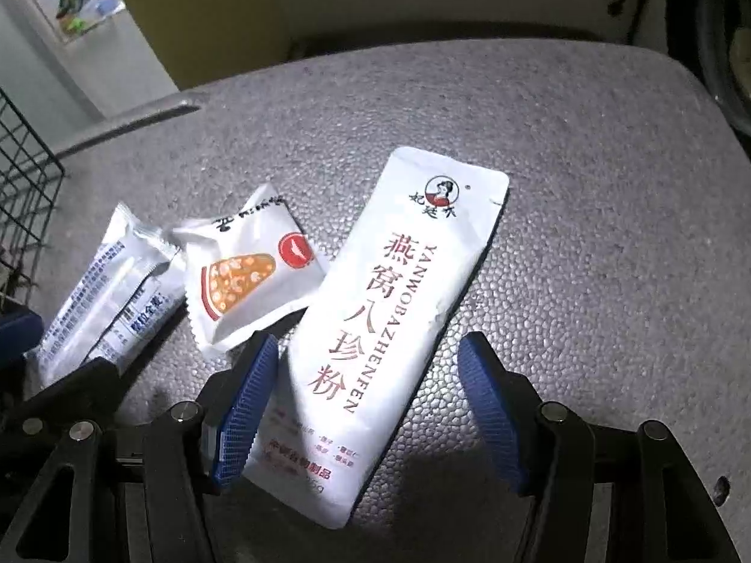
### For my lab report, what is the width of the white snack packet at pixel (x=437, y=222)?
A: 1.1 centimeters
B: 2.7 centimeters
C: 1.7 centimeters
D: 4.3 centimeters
D

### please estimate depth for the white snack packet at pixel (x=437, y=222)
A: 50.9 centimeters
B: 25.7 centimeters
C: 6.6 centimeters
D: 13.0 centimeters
D

